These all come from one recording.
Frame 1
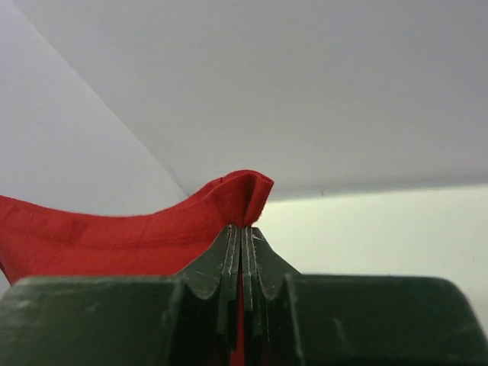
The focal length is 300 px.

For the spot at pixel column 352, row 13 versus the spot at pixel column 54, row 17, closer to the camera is the spot at pixel column 352, row 13.
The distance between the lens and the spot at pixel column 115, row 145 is 37 inches.
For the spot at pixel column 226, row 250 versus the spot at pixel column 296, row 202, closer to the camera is the spot at pixel column 226, row 250.
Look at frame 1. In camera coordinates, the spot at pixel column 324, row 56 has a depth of 22 inches.
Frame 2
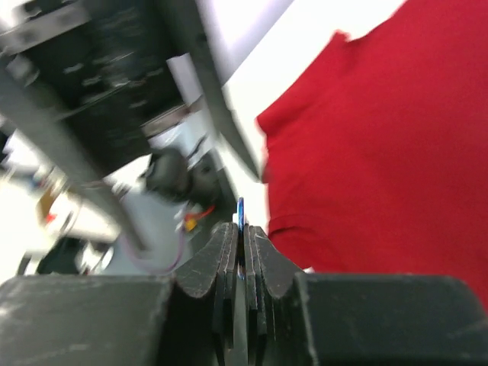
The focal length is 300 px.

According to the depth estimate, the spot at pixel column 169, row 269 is 24 inches from the camera.
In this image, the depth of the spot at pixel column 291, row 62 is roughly 22 inches.
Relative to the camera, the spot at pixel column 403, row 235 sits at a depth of 13 inches.
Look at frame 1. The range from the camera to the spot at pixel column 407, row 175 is 27 inches.
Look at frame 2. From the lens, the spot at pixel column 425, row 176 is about 13 inches away.
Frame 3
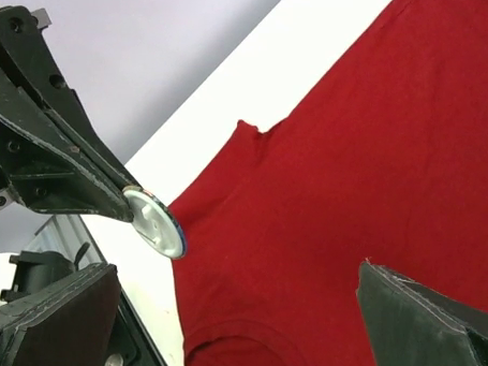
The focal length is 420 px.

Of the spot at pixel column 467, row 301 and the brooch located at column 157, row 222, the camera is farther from the spot at pixel column 467, row 301.
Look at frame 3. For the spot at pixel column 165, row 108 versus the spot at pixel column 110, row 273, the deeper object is the spot at pixel column 165, row 108.
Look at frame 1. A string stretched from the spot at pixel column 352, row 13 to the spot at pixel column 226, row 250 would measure 21 inches.
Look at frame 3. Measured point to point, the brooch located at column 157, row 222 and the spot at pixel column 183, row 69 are 26 inches apart.
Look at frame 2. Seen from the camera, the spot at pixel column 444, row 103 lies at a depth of 13 inches.
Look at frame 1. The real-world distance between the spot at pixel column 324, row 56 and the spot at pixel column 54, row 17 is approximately 26 inches.
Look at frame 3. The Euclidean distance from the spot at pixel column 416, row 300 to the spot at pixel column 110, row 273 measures 4 inches.
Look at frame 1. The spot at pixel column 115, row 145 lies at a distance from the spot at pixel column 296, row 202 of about 23 inches.
